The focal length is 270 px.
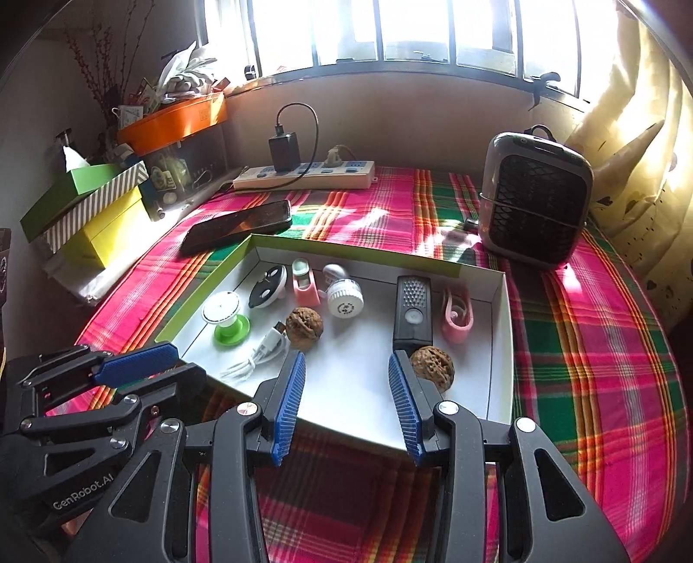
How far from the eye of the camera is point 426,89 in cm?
38.1

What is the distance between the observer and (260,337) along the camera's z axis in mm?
207

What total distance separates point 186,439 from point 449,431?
0.082m

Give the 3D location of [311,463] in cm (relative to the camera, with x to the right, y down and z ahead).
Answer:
(-2.0, 10.5, 13.6)

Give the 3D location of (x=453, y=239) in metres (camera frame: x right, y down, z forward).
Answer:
(0.123, -0.058, 0.281)

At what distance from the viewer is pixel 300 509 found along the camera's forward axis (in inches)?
4.51

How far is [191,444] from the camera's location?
61mm

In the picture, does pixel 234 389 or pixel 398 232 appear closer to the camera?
pixel 234 389

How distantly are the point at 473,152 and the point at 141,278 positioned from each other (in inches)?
23.98

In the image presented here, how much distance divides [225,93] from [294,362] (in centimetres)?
65.6

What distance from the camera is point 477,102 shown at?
362 millimetres

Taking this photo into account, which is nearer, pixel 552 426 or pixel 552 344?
pixel 552 426

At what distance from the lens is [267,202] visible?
0.407 metres

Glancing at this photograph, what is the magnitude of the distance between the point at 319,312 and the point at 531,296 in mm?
201

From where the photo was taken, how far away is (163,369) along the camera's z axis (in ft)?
0.444

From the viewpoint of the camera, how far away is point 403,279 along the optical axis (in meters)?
0.209

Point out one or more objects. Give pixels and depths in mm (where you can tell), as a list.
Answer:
- small grey fan heater (535, 199): 192 mm
- black phone (238, 225): 327 mm
- charger (285, 151): 405 mm
- green-based spool (228, 318): 181 mm
- white round plug (345, 299): 200 mm
- white USB cable (260, 353)

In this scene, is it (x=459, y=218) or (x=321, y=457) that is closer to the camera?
(x=321, y=457)
